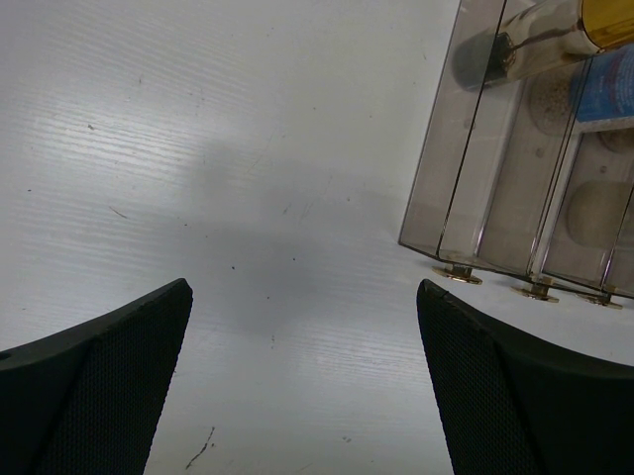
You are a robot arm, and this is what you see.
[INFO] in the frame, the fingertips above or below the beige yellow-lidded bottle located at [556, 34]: below
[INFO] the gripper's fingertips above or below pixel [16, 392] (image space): above
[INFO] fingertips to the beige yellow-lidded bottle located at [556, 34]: 21.7 cm
